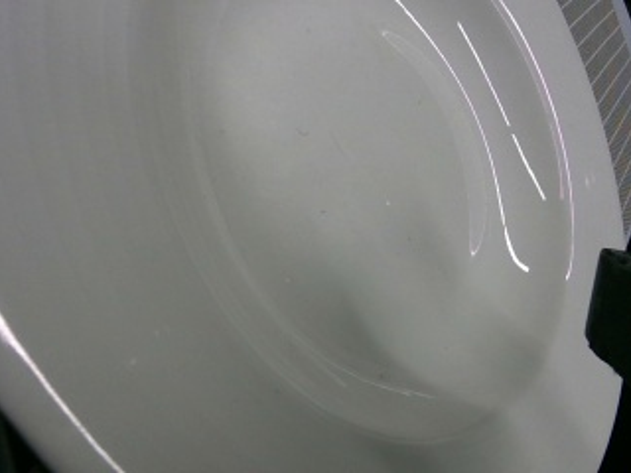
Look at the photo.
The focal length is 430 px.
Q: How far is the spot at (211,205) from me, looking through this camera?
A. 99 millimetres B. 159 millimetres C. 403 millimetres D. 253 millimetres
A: A
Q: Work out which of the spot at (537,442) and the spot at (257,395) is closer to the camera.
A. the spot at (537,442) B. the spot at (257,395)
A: B
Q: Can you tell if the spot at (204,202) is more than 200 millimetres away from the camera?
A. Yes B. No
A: B
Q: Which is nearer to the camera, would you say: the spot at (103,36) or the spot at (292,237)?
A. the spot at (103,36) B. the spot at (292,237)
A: A
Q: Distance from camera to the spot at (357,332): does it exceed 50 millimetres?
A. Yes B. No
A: A
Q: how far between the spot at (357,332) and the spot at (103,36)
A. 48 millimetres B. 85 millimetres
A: B
